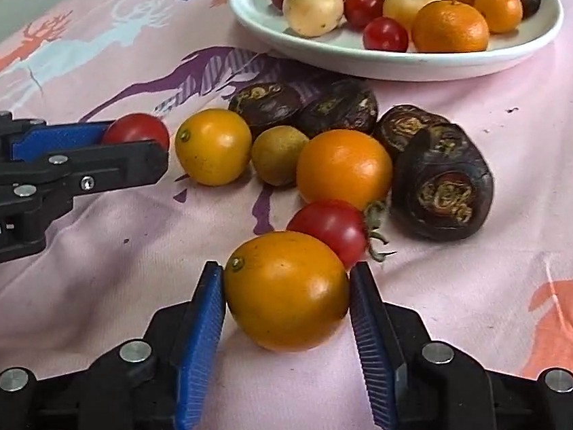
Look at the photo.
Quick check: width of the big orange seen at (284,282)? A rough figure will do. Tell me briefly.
Around 33 mm across.

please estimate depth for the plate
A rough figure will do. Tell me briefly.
Approximately 213 mm.

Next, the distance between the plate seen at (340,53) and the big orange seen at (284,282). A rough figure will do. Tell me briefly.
Just about 143 mm.

